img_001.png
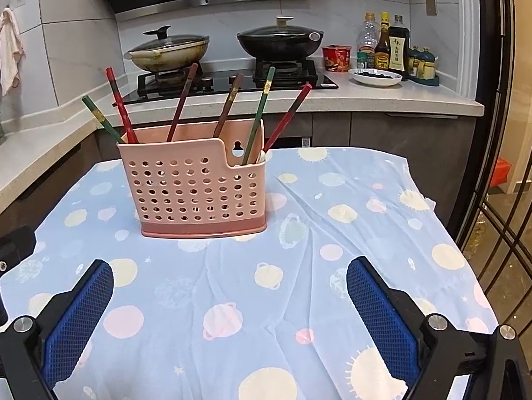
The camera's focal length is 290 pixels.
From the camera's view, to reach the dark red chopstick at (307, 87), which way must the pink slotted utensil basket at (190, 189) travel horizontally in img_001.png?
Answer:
right
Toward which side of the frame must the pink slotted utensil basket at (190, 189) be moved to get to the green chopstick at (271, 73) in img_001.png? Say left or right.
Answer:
right
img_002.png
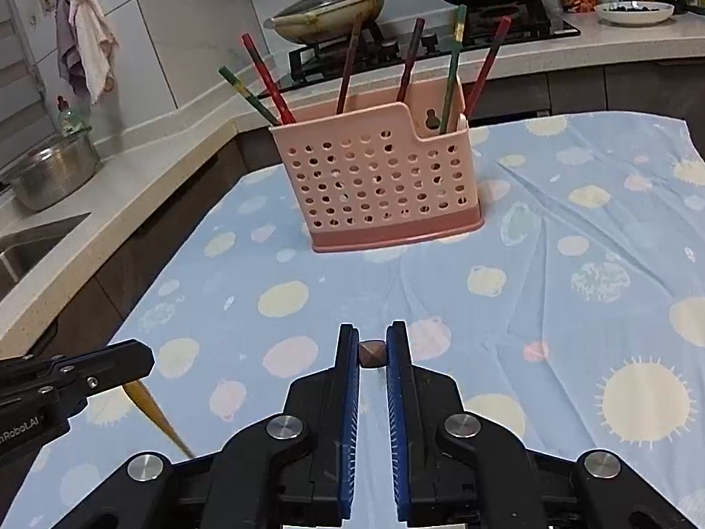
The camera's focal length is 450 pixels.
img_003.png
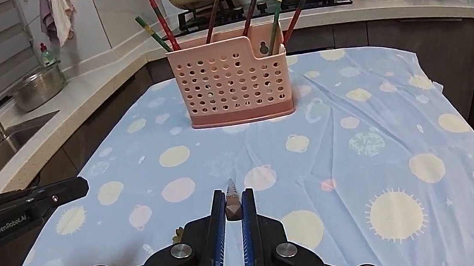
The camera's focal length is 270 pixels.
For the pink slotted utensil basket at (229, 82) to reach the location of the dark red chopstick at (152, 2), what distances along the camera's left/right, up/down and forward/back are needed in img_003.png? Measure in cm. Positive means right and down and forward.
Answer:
-13.4, -14.6, -0.6
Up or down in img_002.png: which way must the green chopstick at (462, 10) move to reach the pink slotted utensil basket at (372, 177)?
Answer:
down
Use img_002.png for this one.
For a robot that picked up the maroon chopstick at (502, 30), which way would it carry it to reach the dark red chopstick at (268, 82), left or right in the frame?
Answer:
left
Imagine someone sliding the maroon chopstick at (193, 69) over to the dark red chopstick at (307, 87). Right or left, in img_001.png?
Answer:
right
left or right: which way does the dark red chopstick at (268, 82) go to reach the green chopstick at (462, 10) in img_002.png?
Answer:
right
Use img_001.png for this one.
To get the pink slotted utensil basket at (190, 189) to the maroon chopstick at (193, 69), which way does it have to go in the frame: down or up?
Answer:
up
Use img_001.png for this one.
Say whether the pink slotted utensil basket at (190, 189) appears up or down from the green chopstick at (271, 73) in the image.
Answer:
down
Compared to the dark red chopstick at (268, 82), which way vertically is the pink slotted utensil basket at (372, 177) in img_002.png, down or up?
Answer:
down
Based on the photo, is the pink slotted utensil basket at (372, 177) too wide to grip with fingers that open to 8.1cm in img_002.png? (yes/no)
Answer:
Yes.
